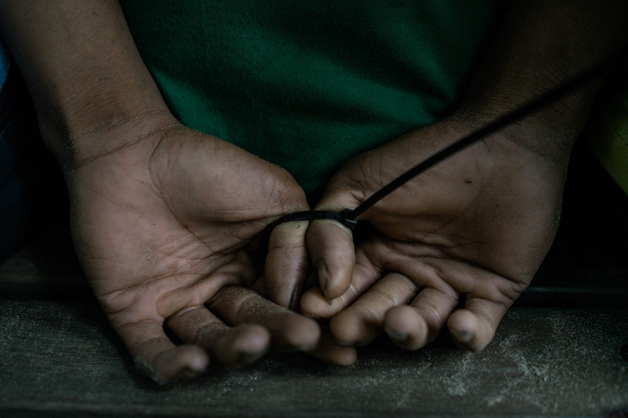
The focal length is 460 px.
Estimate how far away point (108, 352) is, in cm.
20.8
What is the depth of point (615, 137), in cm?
23.1
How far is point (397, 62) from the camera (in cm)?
24.4
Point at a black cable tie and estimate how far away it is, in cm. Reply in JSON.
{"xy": [322, 215], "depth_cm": 21.5}
